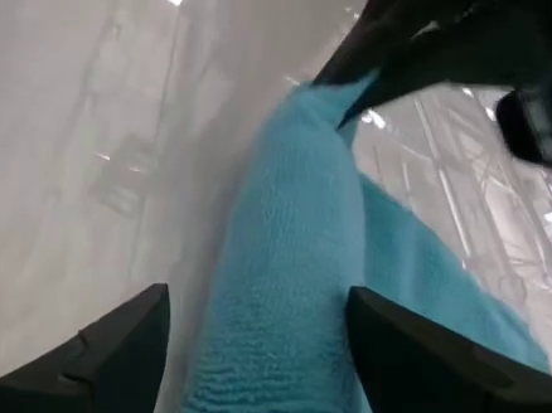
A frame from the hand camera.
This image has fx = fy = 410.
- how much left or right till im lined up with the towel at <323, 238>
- 0.8 inches right
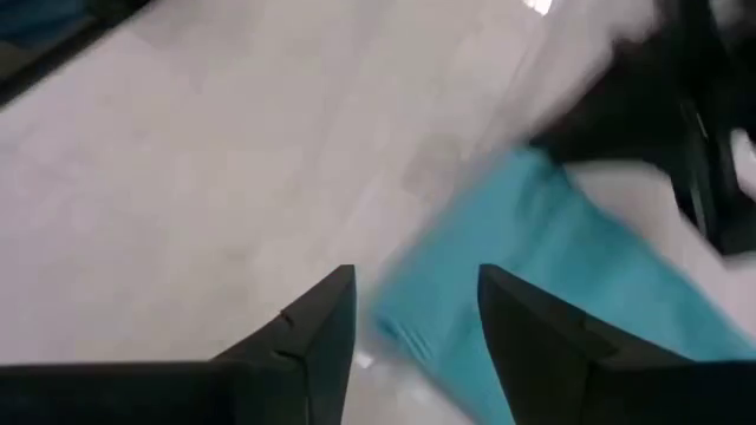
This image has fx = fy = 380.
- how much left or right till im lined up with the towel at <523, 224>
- 2.8 inches right
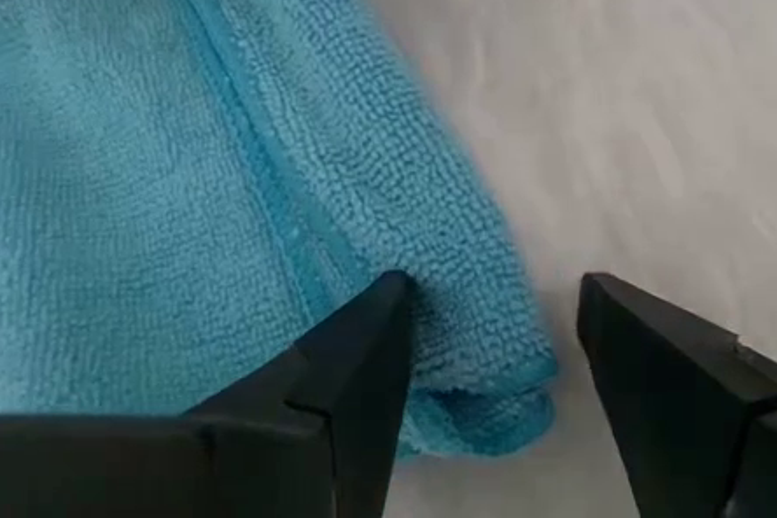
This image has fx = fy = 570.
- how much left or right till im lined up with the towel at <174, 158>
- 2.9 inches left
